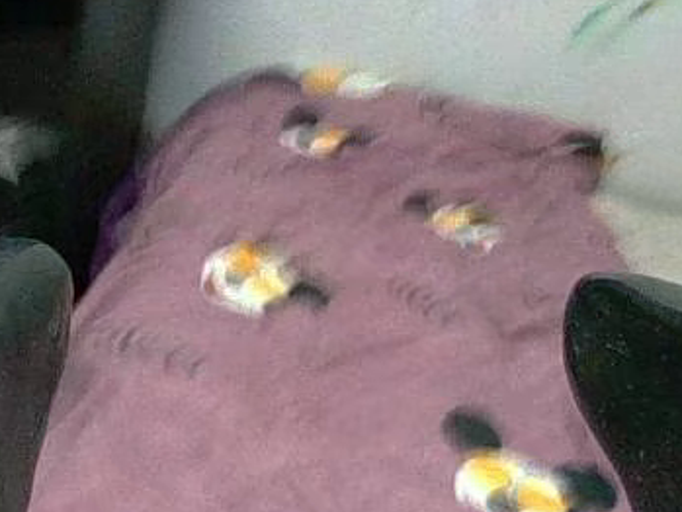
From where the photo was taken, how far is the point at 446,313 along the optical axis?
2.755 feet

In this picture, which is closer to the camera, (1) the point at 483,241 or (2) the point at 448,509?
(2) the point at 448,509

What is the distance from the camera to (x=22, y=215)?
100.9cm

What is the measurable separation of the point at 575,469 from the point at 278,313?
0.971 ft

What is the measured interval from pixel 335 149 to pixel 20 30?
0.441 meters

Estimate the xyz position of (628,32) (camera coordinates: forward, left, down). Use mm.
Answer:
(1273, -444, -349)

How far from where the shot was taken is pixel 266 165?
103.7 centimetres

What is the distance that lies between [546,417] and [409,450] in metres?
0.153

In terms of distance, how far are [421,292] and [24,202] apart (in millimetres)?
529

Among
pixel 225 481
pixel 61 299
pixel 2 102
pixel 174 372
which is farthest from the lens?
pixel 2 102

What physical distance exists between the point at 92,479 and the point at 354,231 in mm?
481

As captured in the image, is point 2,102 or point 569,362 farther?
point 2,102

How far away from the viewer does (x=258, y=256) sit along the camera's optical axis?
85.0 cm

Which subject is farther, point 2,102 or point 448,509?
point 2,102

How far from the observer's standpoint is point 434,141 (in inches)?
47.64

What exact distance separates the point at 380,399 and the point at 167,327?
0.200 meters

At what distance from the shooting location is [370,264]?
0.887 m

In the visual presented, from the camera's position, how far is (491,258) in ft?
3.193

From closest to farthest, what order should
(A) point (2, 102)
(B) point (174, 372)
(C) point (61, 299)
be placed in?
(C) point (61, 299), (B) point (174, 372), (A) point (2, 102)

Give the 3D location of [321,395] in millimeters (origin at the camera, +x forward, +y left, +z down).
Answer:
(678, 17, 117)

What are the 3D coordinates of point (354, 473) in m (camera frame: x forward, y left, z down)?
(0.607, -0.010, 0.163)

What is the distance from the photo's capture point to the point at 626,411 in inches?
3.69

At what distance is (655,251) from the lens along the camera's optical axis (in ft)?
3.950
